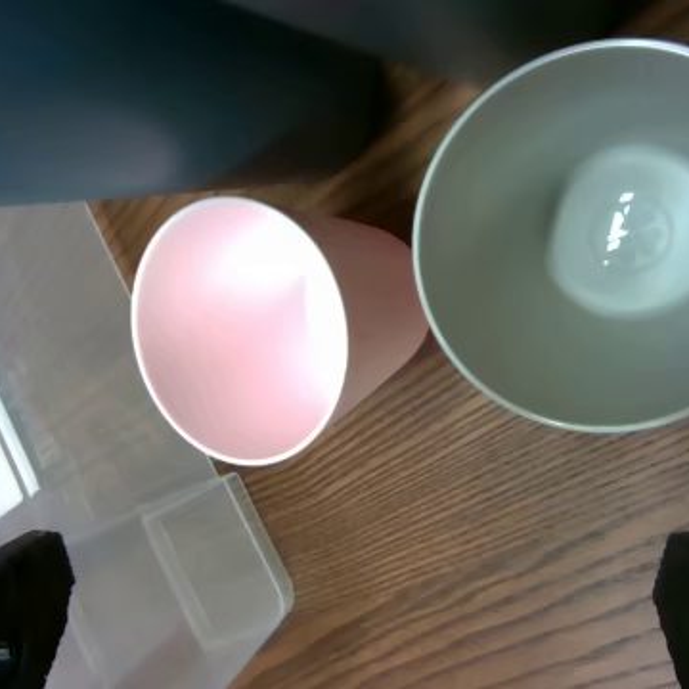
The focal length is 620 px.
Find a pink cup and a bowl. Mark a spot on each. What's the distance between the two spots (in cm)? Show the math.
Pink cup: at (276, 314), depth: about 22.4 cm
Bowl: at (621, 219), depth: about 19.2 cm
Gap across the image: about 11.4 cm
Depth gap = 22.4 - 19.2 = 3.2 cm
Total distance = sqrt(gap across the image^2 + depth gap^2) = sqrt(11.4^2 + 3.2^2) = 11.8 cm
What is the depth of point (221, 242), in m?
0.189
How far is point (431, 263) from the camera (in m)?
0.141
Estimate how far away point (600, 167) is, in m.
0.193
